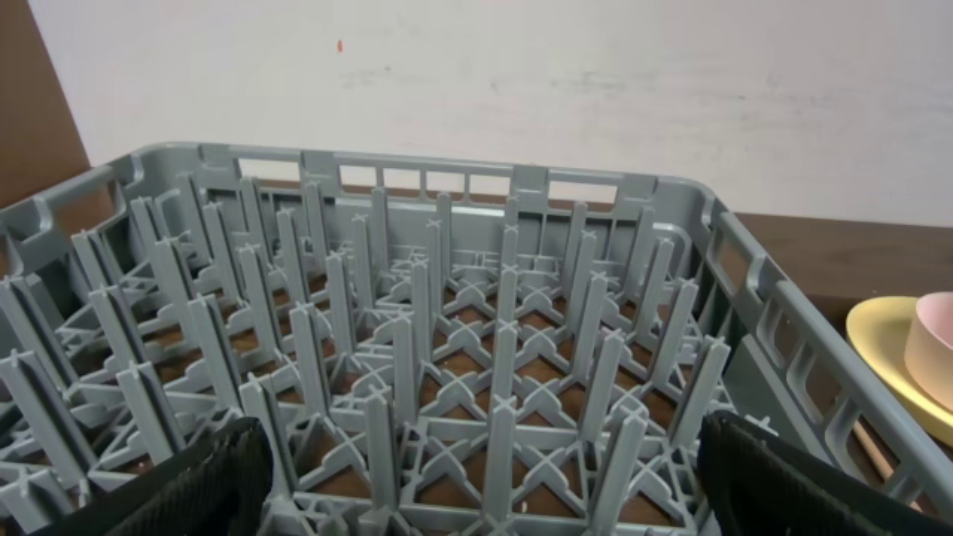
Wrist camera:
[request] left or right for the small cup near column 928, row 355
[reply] Right
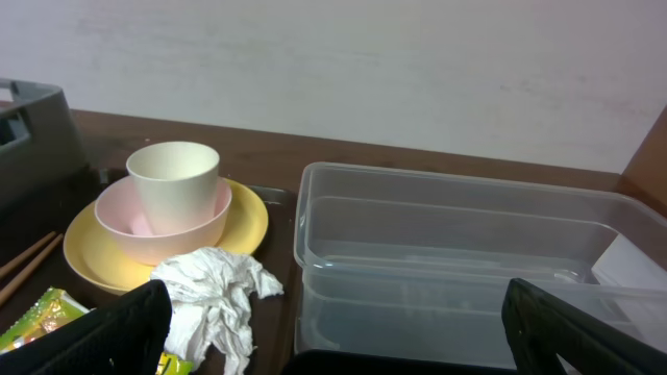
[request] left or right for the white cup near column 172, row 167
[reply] Left
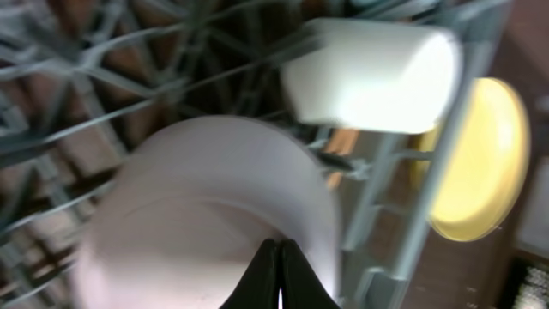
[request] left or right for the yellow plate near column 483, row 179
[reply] Right
